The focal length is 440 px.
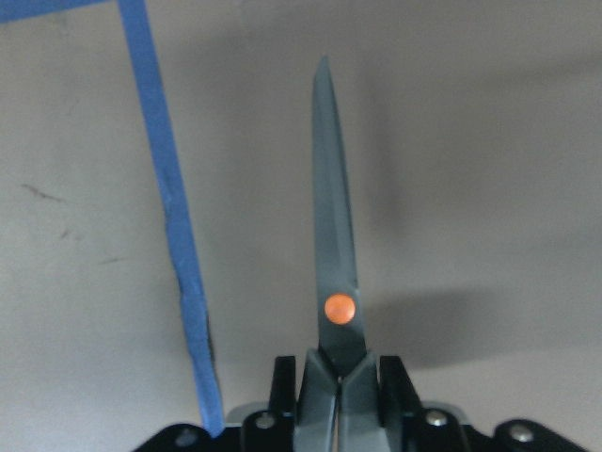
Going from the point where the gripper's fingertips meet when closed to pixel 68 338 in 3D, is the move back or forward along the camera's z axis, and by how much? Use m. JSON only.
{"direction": "forward", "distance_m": 0.021}

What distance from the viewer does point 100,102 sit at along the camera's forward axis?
163mm

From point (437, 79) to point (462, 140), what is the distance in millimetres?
23

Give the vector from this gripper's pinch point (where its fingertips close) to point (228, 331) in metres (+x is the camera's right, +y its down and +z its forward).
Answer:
(-0.043, -0.015, 0.016)

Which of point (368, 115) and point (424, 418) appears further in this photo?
point (368, 115)

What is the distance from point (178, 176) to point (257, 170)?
0.031 m

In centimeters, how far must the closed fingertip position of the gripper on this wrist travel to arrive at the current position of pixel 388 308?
3.4

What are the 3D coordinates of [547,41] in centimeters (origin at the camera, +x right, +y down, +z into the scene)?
(8.3, -6.3, 14.8)

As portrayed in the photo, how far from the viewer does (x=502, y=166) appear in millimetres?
157

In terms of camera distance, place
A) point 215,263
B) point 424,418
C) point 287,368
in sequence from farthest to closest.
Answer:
point 215,263 > point 287,368 > point 424,418

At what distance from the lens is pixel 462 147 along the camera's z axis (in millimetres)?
157

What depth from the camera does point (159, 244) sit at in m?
0.171

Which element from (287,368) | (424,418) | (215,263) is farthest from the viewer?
(215,263)

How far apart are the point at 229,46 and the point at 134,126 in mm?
47

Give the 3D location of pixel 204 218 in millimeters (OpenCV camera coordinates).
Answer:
(-39, -2, 168)

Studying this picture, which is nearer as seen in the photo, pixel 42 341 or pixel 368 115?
pixel 368 115

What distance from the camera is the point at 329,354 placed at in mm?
146

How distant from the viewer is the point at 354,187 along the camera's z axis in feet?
0.531

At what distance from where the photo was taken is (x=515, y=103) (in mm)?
153

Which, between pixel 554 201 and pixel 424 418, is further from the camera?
pixel 554 201

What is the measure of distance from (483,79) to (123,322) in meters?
0.167

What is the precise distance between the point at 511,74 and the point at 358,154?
59 millimetres

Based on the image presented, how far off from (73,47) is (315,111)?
93mm

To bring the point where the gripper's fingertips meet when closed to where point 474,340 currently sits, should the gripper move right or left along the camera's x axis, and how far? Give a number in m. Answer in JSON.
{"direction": "right", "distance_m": 0.054}

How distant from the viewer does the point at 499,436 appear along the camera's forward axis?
0.106 meters

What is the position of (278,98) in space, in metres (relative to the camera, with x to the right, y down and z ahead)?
(-0.010, -0.046, 0.158)

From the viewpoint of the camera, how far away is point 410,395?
12.9 cm
